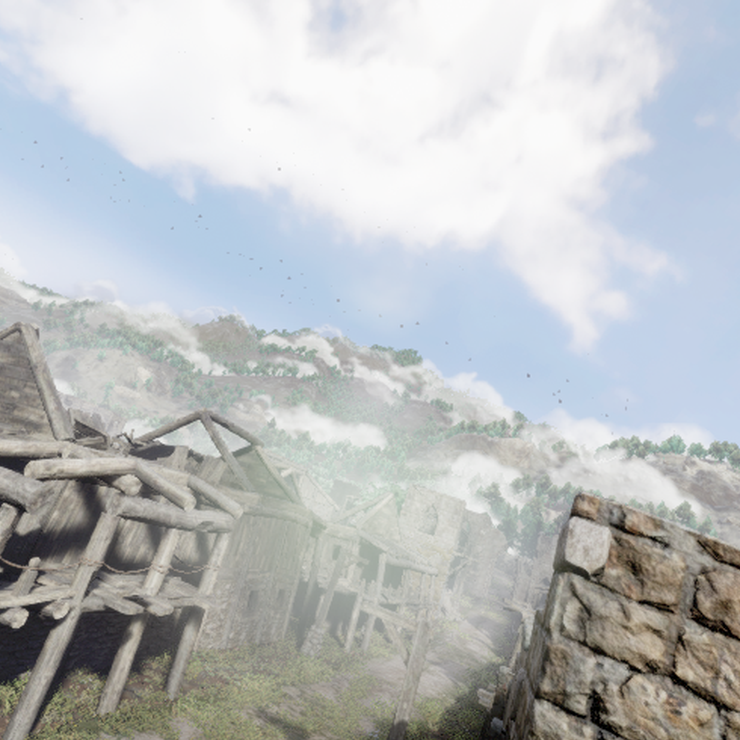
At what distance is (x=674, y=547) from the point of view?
117 inches

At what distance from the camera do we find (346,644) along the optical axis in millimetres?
26169

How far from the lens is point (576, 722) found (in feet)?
9.23

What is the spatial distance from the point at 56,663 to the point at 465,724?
57.2 feet

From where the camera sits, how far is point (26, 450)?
12.3m

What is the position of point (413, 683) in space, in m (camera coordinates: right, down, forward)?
(0.85, 6.09, 9.69)

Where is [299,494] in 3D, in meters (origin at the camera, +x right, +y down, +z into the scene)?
(-5.88, 10.53, 41.54)

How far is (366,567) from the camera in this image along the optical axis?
32.5 meters

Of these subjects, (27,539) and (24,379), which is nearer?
(27,539)

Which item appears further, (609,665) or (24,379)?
(24,379)

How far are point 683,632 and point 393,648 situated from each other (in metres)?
32.6

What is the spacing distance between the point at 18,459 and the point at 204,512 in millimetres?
5107

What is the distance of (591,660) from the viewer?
2895 millimetres

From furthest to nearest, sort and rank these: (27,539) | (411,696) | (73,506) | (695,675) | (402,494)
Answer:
(402,494), (73,506), (27,539), (411,696), (695,675)

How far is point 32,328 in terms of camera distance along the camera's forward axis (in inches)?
631

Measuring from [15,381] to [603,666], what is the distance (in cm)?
1722

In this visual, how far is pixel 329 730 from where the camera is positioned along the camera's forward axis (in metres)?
15.4

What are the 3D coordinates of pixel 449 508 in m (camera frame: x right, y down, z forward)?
(8.16, 14.10, 49.90)

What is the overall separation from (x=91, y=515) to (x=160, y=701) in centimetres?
542

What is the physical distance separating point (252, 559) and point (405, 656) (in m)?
12.6

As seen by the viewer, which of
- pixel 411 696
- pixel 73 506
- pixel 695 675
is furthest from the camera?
pixel 73 506

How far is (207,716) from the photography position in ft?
42.9

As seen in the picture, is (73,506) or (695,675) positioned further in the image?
(73,506)
